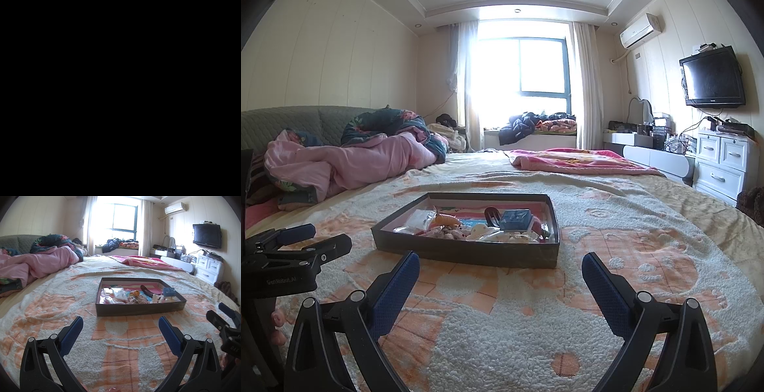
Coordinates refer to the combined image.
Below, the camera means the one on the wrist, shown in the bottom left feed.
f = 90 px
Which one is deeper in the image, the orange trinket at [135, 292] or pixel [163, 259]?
pixel [163, 259]

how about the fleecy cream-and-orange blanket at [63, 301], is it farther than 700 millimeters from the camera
no

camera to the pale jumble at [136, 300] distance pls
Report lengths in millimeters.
274 millimeters

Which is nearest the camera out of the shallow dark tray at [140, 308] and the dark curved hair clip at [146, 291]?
the shallow dark tray

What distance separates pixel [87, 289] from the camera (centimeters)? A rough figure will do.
39 centimeters

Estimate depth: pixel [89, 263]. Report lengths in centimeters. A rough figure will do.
101 centimeters

